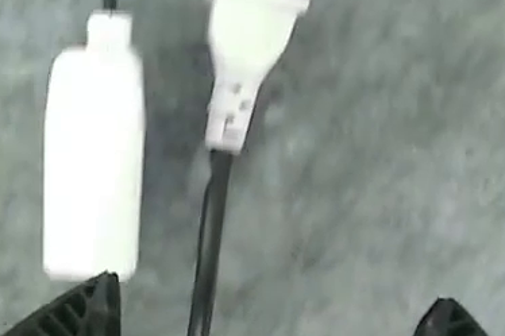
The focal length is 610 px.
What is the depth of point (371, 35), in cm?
16.5
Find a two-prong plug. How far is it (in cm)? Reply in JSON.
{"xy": [253, 14], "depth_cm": 15.2}
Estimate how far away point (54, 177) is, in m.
0.14
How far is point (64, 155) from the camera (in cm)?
14.2
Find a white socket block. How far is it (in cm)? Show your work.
Location: (93, 161)
Edges: (43, 144), (143, 146)
Apparent size = √((143 - 43)² + (146 - 144)²) = 100 px
Real size ≈ 2.3 cm
Distance = focal length × real size / apparent size = 610 × 2.3 / 100 = 14.0 cm
